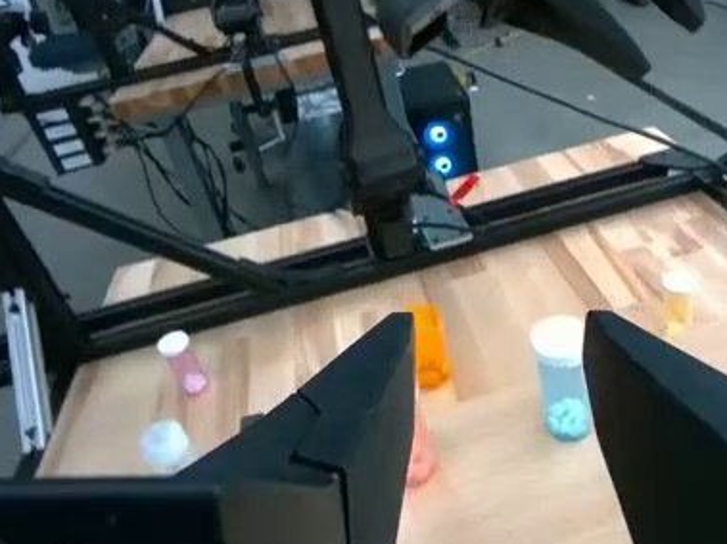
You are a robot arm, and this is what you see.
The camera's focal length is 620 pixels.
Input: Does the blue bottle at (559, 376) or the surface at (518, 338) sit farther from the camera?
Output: Looks like the surface at (518, 338).
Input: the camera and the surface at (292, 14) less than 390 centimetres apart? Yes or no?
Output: Yes.
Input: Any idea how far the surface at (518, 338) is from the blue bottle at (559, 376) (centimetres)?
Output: Approximately 30.5 centimetres.
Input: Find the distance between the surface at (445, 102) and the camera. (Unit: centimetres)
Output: Maybe 203.5 centimetres.
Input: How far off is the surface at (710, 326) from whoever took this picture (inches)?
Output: Roughly 13.0 inches from the viewpoint.
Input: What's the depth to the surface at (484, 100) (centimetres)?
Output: Estimated at 324.1 centimetres.
